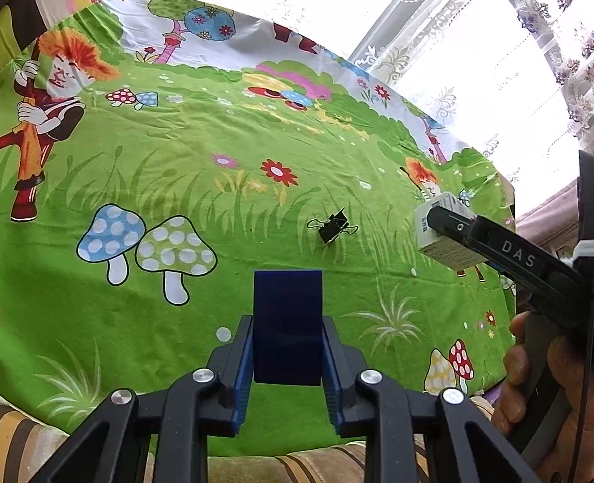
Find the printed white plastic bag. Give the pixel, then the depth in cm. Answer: Printed white plastic bag not visible.
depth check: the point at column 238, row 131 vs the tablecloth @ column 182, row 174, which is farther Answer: The point at column 238, row 131.
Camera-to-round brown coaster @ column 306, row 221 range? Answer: Not in this picture.
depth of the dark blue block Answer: ~10.6 cm.
